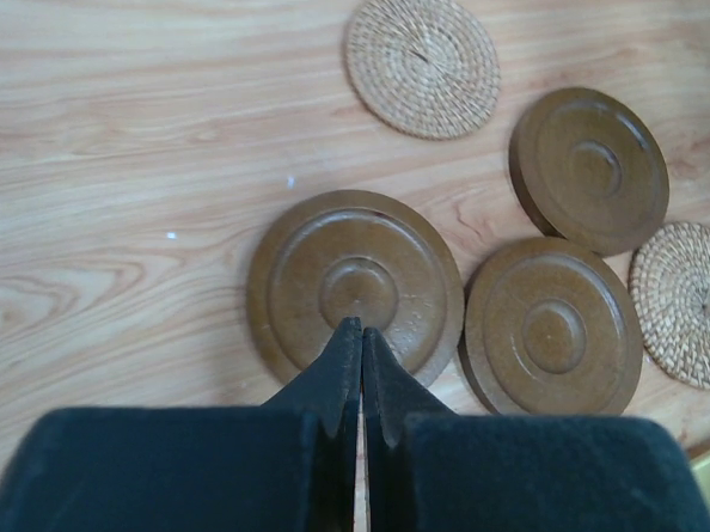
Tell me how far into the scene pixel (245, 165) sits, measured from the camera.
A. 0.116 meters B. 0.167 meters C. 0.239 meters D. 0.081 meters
C.
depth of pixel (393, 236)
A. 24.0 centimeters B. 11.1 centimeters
A.
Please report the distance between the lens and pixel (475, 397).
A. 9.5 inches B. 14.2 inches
A.
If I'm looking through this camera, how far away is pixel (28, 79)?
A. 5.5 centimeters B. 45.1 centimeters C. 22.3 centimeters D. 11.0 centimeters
C.
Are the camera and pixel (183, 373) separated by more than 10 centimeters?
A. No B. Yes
B.
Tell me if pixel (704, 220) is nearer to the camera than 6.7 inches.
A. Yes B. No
B.
